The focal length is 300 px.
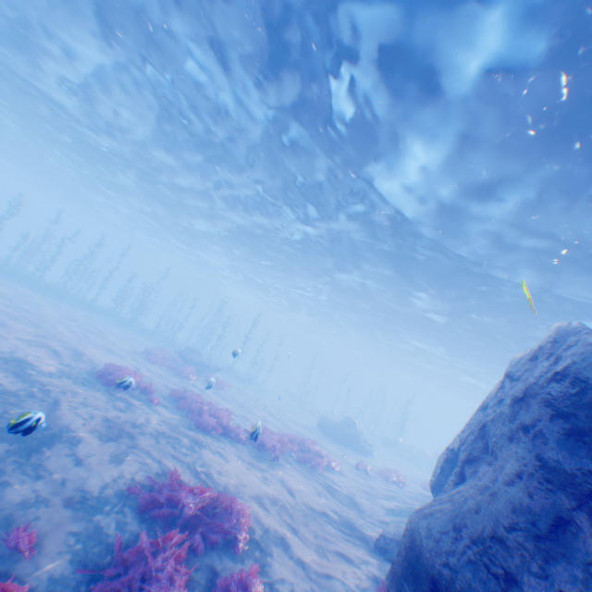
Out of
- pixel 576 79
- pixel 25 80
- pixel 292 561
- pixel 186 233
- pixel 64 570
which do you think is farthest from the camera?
pixel 186 233

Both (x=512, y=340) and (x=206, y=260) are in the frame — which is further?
(x=206, y=260)

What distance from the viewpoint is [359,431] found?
2534 centimetres

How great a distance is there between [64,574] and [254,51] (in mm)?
14261

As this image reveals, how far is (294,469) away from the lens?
1211 cm

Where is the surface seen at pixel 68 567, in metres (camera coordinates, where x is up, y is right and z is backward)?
(-4.26, -3.56, -4.64)

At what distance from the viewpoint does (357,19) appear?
26.8 feet

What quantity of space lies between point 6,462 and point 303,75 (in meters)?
13.2

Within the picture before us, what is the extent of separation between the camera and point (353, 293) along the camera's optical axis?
29.0 m

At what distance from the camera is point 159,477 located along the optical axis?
712 cm

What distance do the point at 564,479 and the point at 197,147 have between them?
20122mm

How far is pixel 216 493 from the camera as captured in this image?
22.5 ft

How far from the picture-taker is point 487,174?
422 inches

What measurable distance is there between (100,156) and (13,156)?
2567cm

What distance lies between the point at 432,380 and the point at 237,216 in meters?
45.9

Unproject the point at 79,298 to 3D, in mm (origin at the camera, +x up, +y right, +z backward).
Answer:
(-268, -25122, -34281)

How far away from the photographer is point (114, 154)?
23875mm

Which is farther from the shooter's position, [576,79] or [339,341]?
[339,341]

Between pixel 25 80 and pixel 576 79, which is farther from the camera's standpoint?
pixel 25 80

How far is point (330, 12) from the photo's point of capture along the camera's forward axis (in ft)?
27.2

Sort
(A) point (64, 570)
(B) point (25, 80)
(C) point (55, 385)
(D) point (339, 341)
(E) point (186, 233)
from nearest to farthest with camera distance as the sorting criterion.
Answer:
(A) point (64, 570), (C) point (55, 385), (B) point (25, 80), (E) point (186, 233), (D) point (339, 341)

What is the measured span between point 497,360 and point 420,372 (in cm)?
2355

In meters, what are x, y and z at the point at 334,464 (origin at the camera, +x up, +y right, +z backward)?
(-8.51, 1.94, -14.93)
